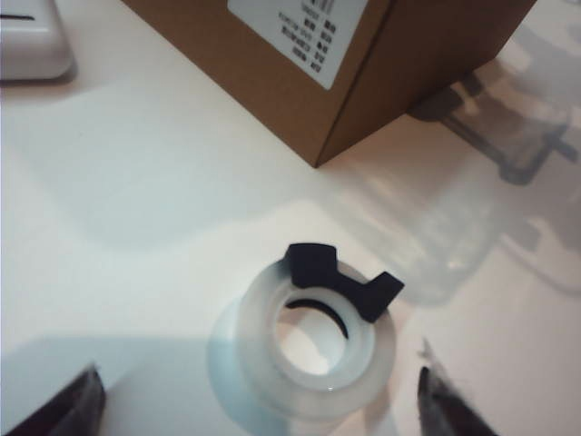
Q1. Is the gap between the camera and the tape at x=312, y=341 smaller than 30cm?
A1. Yes

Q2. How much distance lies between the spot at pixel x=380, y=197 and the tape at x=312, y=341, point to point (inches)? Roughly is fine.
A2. About 3in

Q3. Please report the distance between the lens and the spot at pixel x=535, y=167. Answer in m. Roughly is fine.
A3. About 0.25m

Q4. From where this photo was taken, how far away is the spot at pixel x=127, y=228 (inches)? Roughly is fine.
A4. About 6in

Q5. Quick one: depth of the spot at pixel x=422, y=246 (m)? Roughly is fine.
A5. About 0.18m

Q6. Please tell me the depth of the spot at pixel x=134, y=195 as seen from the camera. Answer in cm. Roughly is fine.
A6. About 15cm

